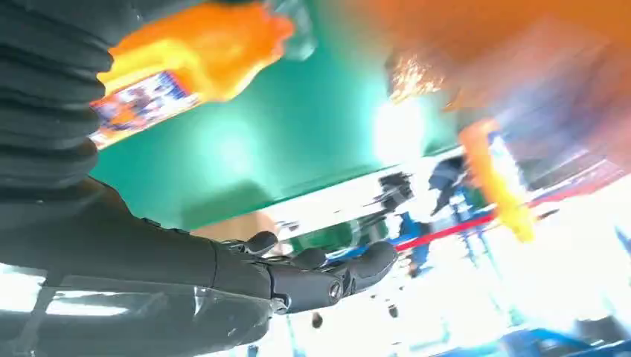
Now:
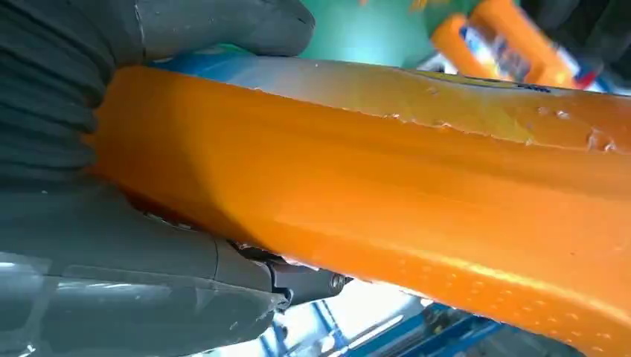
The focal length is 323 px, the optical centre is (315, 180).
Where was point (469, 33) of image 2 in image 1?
[498, 142]
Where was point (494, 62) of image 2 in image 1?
[517, 176]
